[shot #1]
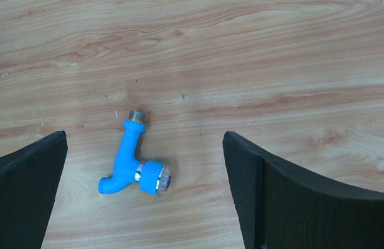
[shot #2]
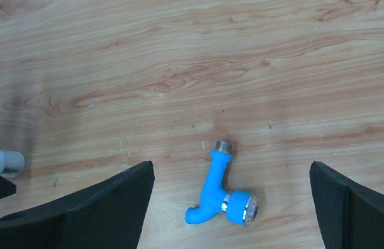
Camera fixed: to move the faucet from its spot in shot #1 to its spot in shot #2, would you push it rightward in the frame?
yes
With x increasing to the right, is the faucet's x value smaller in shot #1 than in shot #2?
yes
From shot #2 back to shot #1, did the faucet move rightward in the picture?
no
